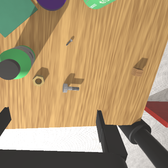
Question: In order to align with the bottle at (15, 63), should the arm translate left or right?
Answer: left

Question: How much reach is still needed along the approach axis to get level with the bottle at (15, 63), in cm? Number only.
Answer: 5

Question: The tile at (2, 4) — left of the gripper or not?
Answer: yes

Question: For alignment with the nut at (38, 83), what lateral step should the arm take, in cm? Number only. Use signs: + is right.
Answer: -7

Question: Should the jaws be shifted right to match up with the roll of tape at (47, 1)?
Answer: no

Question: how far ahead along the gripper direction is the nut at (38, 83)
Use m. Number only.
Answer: 0.15

